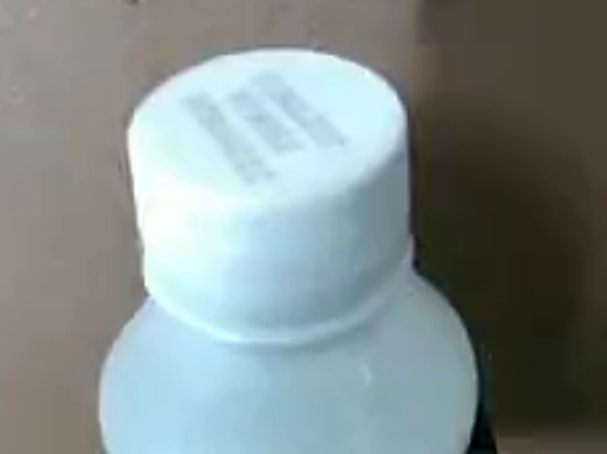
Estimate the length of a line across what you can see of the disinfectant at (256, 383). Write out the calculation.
True size ≈ 4.2 cm
Endpoints: (101, 383), (474, 383)
Apparent size = 474 − 101 = 373 px
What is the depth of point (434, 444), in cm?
10.7
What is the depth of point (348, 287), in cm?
10.0
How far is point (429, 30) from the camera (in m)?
0.139
